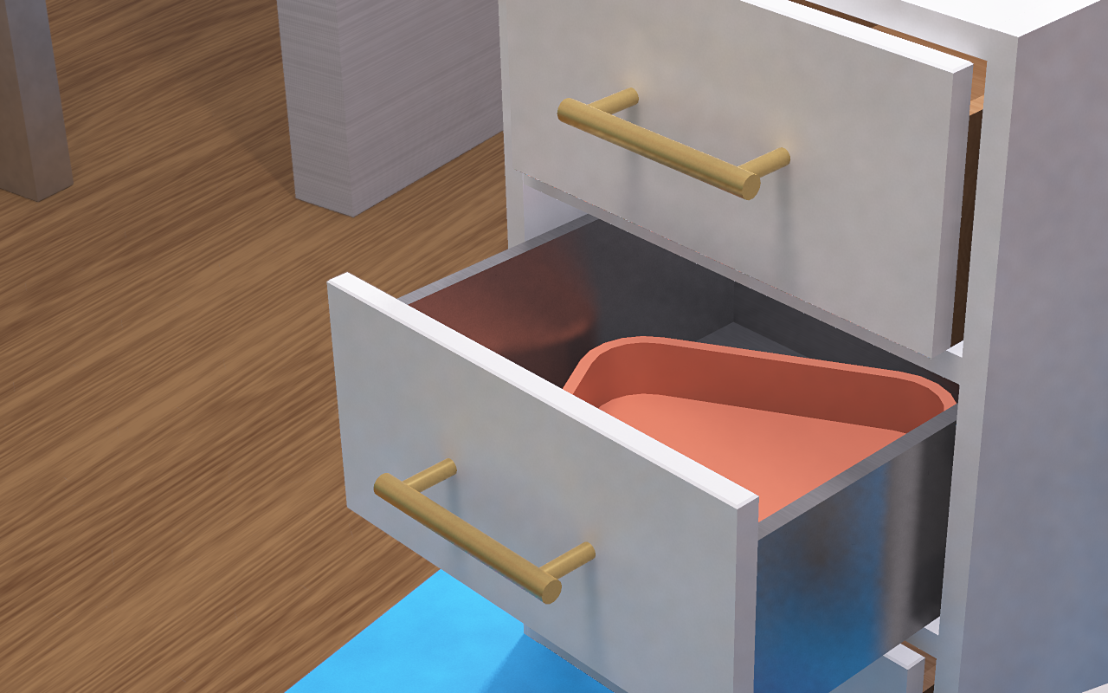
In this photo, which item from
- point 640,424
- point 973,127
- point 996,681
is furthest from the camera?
point 640,424

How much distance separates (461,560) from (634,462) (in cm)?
15.3

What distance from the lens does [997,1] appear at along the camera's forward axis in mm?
798

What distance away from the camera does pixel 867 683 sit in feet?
3.102

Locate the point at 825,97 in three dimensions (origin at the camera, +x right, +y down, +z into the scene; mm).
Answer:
(107, -98, 833)

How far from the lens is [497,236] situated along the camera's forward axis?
117.44 inches

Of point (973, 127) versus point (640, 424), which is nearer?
point (973, 127)

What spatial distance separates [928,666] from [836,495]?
31.2cm

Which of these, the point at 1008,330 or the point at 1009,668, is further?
the point at 1009,668

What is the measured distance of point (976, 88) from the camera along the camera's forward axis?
106.7cm

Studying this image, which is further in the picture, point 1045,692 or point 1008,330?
point 1045,692

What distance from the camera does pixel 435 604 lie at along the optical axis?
1196mm

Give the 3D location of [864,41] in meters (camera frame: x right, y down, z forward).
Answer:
(0.119, -0.117, 0.807)

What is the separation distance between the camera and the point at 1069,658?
3.233ft

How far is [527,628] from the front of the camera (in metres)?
1.166

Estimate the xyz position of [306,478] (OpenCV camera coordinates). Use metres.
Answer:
(-0.289, 0.154, 2.466)

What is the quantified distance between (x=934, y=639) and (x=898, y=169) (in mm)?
224

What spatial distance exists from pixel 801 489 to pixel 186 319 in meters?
1.898

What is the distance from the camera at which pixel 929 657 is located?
111.9 centimetres

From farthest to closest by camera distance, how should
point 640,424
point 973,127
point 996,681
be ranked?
point 640,424, point 996,681, point 973,127

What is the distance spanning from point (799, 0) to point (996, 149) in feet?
1.042

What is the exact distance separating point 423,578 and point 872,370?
131.1cm

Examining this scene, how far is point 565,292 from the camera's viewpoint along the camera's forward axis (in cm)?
104.6
